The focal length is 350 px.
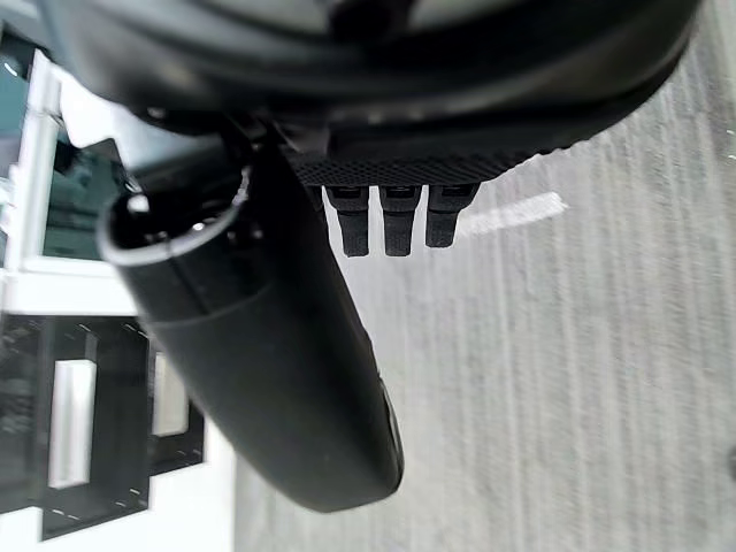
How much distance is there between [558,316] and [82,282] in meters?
1.36

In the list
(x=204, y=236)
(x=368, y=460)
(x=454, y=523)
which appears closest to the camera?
(x=204, y=236)

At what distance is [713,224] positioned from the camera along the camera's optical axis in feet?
1.55

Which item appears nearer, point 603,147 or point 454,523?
point 603,147

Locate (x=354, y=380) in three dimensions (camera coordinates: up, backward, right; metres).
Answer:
(-0.018, -0.064, -0.003)

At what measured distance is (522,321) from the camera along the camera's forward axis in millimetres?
649

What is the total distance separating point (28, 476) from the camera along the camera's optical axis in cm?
80.9

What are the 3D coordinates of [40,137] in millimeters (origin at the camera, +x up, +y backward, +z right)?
(474, -1096, -1072)

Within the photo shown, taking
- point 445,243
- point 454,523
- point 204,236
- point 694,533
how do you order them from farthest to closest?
point 454,523 → point 694,533 → point 445,243 → point 204,236

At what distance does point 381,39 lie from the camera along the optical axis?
41 mm

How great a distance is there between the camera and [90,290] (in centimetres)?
112.0

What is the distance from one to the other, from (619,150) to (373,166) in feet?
2.15

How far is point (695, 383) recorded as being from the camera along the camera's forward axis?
47.4 cm

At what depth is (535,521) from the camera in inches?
23.89

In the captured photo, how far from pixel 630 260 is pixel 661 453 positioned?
286 millimetres

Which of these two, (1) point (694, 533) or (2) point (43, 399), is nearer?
(1) point (694, 533)

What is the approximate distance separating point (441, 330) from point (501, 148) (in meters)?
0.73

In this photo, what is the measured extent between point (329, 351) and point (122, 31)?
0.05 meters

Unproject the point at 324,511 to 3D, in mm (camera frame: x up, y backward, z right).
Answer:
(-49, -75, -10)

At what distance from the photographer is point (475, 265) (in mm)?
727

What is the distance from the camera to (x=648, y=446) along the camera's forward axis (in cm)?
50.5

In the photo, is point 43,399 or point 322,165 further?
point 43,399

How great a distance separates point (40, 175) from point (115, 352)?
693 mm
